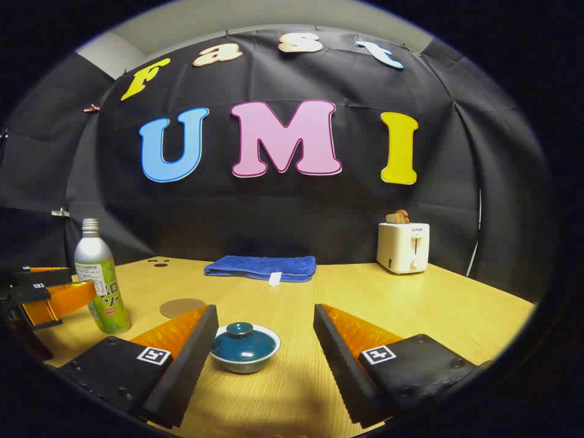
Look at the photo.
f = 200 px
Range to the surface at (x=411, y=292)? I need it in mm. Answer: approximately 378 mm
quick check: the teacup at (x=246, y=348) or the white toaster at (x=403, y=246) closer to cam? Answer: the teacup
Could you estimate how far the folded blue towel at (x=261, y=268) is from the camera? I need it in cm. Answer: approximately 60.7 cm
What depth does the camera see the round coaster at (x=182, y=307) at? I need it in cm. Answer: approximately 31.0 cm
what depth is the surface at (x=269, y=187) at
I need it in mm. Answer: approximately 663 mm
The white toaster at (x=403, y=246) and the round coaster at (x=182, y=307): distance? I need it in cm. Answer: approximately 60.0 cm
